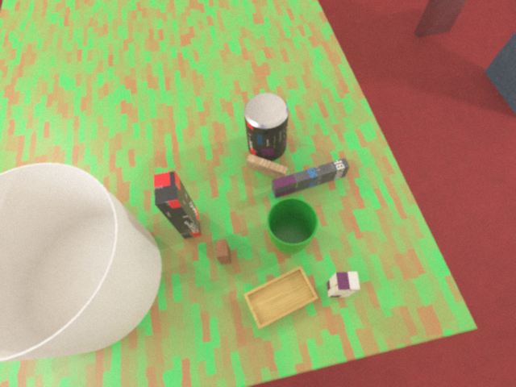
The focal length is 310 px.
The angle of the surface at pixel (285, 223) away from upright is 89°.
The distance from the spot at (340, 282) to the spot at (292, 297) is 98mm.
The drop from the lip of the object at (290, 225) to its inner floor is 68mm.
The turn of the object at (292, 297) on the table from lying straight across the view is 26°.
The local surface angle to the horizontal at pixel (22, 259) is 88°.
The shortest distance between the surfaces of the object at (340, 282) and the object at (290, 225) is 57mm.
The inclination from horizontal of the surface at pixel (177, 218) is 90°.
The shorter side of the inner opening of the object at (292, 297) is 46mm.
